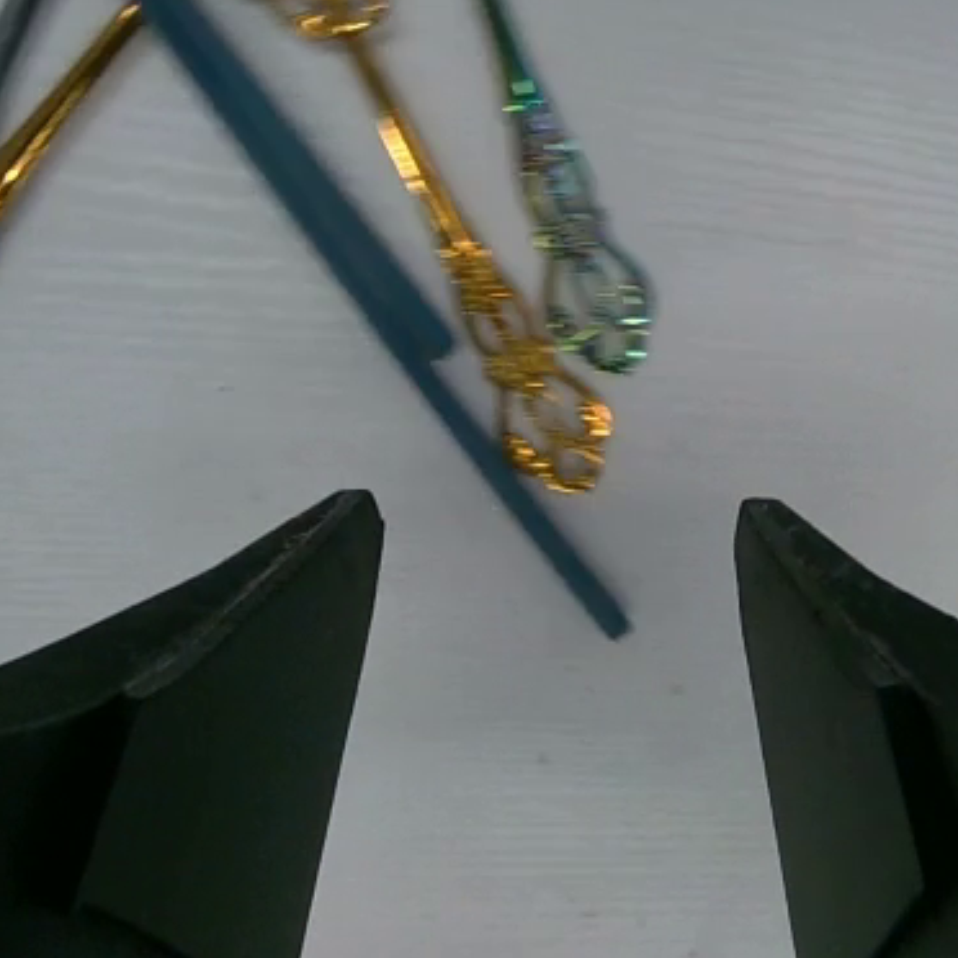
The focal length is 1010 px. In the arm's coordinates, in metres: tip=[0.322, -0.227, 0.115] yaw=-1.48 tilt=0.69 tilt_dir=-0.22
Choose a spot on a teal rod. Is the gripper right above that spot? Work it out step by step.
Teal rod: pixel (361, 271)
Going straight down, the gripper lands at: (480, 389)
Gap right in the image ≈ -0.026 m
Gap up in the image ≈ 0.028 m
Image right, in the arm's axes = (cos(yaw), sin(yaw)) = (cos(-1.48), sin(-1.48)) = (0.091, -0.996)
Image up, in the arm's axes = (-sin(yaw), cos(yaw)) = (0.996, 0.091)
Move = gap right · image right + gap up · image up = -0.026 · (0.091, -0.996) + 0.028 · (0.996, 0.091) = (0.026, 0.028) m
New position = tip + move = (0.322, -0.227) + (0.026, 0.028) = (0.348, -0.199) m
Distance to move = √(0.026² + 0.028²) = 0.038 m
Lined up (within 0.02 m)? 0.038 ≥ 0.02, so no
